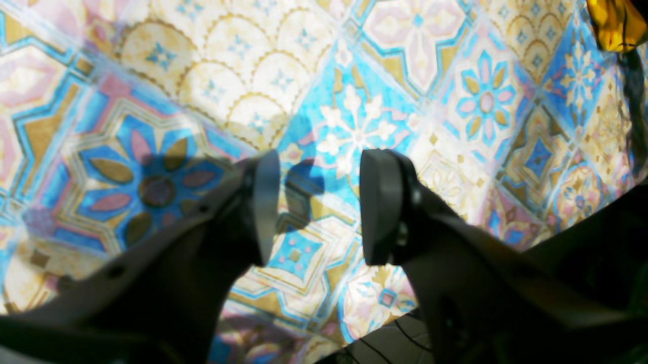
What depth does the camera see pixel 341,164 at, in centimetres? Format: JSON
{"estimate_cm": 18.3}
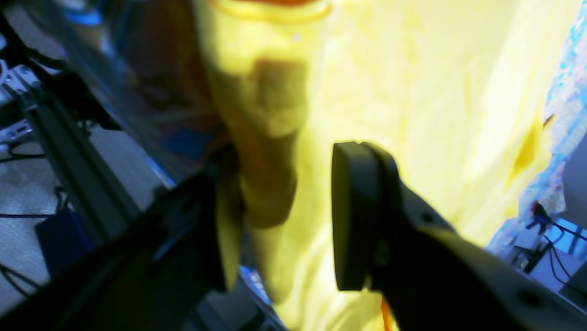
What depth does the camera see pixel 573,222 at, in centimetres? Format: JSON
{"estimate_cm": 98.9}
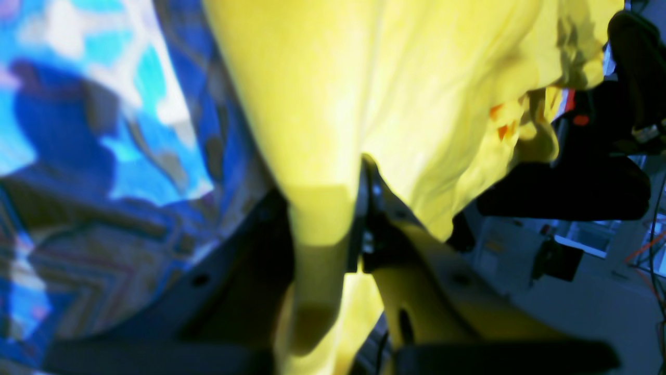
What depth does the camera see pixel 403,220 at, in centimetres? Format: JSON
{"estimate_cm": 8.7}
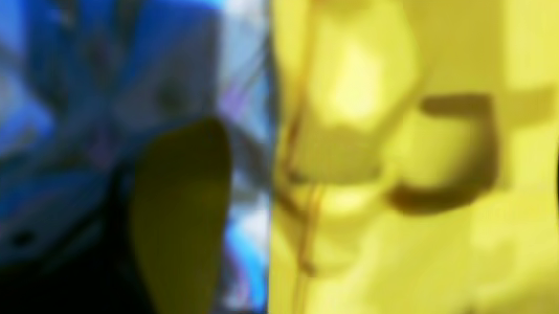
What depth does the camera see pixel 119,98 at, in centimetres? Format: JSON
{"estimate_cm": 16.7}
